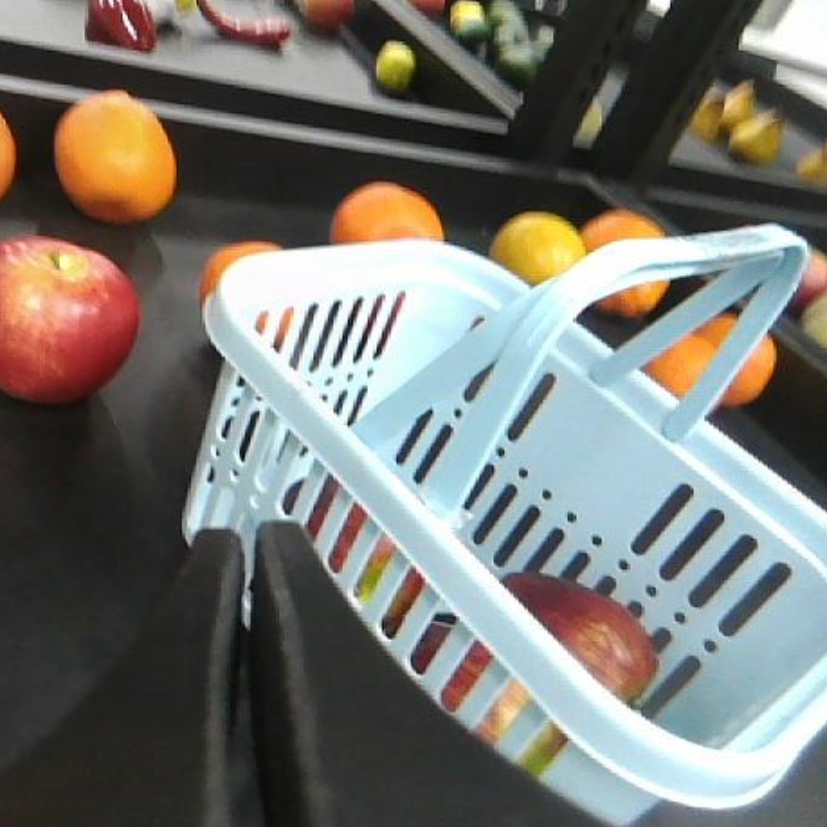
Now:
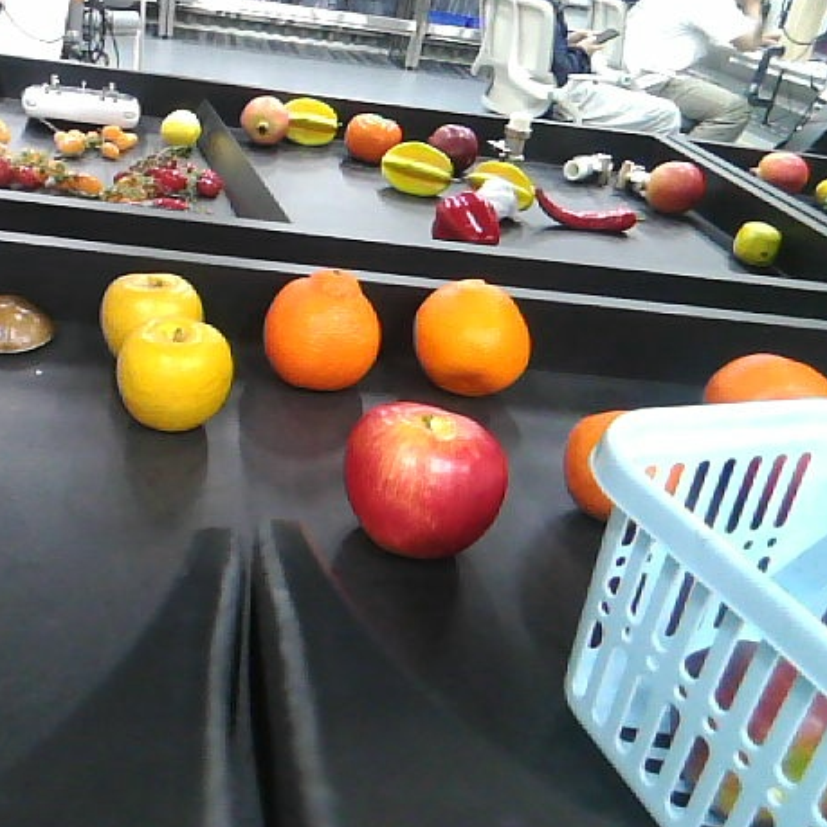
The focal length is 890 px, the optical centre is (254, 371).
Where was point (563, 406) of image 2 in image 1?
[207, 233]
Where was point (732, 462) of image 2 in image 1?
[338, 303]
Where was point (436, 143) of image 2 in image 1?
out of view
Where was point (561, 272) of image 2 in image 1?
[212, 90]
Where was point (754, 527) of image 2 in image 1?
[355, 360]
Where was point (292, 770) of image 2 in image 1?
on the gripper
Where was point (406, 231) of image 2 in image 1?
[55, 28]
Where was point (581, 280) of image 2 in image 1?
[231, 98]
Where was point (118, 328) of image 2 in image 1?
out of view
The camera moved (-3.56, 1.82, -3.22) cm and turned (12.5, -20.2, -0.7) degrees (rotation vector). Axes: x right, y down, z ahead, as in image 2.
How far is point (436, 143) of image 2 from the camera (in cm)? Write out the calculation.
Match in image 1: out of view, so can't triangulate
Estimated depth ≈ 141.0 cm
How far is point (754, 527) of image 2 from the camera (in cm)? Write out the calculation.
Match in image 1: (355, 360)
Lens distortion: too large to triangulate
Estimated depth ≈ 47.2 cm
